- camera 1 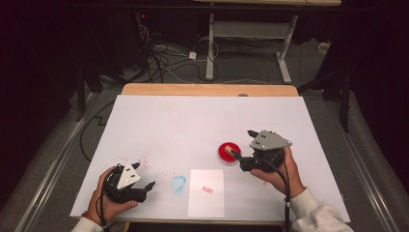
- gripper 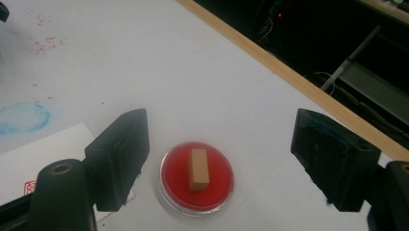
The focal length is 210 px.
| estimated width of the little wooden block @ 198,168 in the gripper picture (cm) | 1.9 |
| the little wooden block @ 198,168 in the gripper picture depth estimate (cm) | 19.4 |
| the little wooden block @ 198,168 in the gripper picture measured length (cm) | 4.0 |
